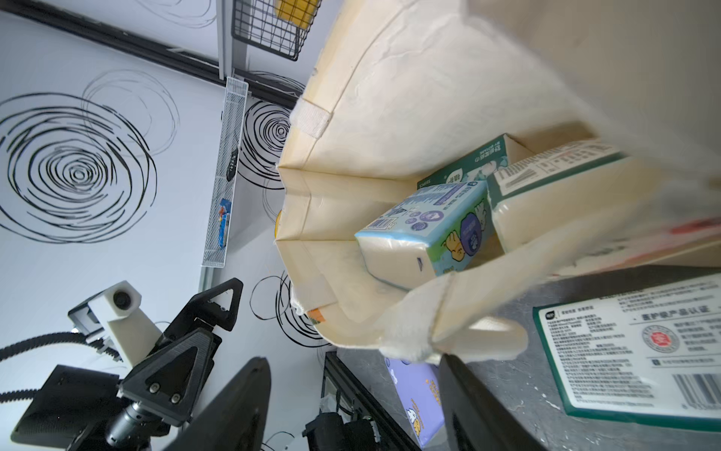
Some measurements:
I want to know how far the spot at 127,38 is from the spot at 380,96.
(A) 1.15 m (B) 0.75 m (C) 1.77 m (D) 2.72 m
(B) 0.75 m
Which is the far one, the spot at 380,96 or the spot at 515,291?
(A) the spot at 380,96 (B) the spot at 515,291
(A) the spot at 380,96
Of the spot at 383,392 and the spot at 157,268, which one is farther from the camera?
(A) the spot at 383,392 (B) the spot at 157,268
(B) the spot at 157,268
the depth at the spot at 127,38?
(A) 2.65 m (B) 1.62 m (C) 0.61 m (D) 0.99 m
(C) 0.61 m
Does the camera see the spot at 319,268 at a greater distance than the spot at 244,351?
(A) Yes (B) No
(B) No
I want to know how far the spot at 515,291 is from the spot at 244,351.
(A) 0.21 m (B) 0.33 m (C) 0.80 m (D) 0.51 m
(C) 0.80 m
